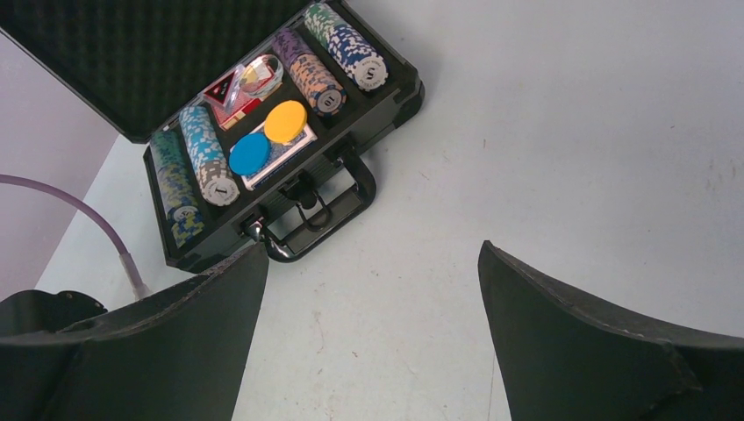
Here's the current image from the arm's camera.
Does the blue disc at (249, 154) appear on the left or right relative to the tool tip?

left

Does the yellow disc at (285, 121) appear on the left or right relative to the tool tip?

left

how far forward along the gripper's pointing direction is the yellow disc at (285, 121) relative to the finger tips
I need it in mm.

245mm

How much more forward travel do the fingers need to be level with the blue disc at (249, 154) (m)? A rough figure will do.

0.22m

